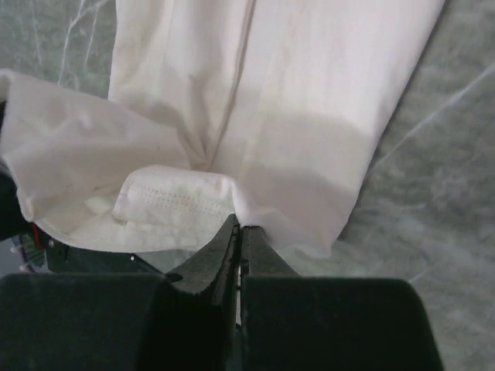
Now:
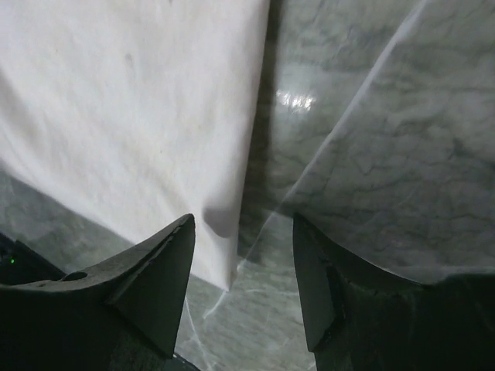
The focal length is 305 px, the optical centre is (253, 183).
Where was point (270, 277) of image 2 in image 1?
[391, 191]
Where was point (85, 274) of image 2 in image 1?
on the gripper
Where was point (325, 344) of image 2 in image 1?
on the gripper
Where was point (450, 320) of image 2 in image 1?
on the gripper
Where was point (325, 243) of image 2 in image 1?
on the gripper
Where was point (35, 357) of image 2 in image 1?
on the gripper
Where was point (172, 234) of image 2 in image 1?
on the gripper
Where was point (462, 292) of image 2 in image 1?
on the gripper
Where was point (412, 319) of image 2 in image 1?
on the gripper
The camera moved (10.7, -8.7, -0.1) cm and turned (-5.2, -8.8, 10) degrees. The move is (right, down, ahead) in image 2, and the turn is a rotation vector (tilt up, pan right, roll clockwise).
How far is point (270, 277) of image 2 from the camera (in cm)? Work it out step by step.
Same point in image 1: (391, 191)
Lens distortion: small
With the camera's turn undone = (391, 191) rotated by (5.2, 8.8, -10) degrees = (450, 132)
Shift in x = 450 - 270 = 180 px
Pixels from centre = 450 - 253 = 197 px
Depth = (focal length * move right - pixels from centre * move ahead) / shift = (305 * 10.7 - 197 * (-0.1)) / 180 = (3263.5 - (-19.7)) / 180 = 3283.2 / 180 = 18.2 cm
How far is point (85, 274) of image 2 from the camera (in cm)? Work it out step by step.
Same point in image 1: it moves with the camera, so can't triangulate
Depth by eye: about 7.7 cm
